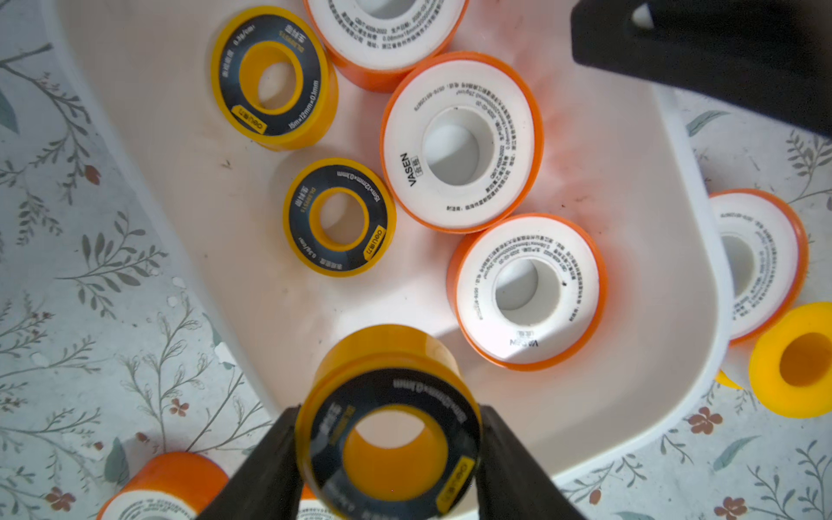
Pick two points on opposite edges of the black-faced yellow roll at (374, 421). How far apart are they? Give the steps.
Real size ≈ 4.8 cm
Edges: (297, 419), (481, 424)
Apparent size = √((481 - 297)² + (424 - 419)²) = 184 px
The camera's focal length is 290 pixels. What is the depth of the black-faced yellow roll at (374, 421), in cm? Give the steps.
Distance from the camera = focal length × real size / apparent size = 290 × 4.8 / 184 = 7.6 cm
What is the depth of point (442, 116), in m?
0.131
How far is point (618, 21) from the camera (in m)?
0.082
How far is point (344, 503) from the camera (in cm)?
8.0
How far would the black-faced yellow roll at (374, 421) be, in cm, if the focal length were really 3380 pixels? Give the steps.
Distance from the camera = focal length × real size / apparent size = 3380 × 4.8 / 184 = 88.2 cm
